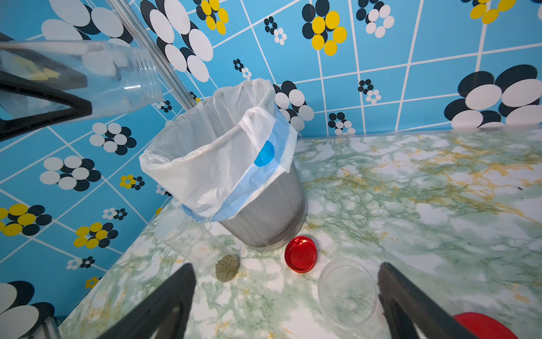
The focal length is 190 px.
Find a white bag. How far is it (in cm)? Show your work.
Location: (217, 156)
Edge pixels: (172, 194), (276, 107)
Apparent size = sqrt((276 - 172)^2 + (194 - 107)^2) = 136 px
Physical size: about 18.4 cm
Depth = focal length * physical size / apparent size = 190 * 18.4 / 136 = 25.7 cm
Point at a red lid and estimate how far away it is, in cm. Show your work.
Location: (300, 253)
Edge pixels: (285, 249), (316, 259)
Apparent size = sqrt((316 - 285)^2 + (259 - 249)^2) = 33 px
Physical size: about 6.4 cm
Depth = focal length * physical size / apparent size = 190 * 6.4 / 33 = 36.8 cm
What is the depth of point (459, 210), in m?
0.332
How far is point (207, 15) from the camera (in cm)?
55.5
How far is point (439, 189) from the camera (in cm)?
37.1
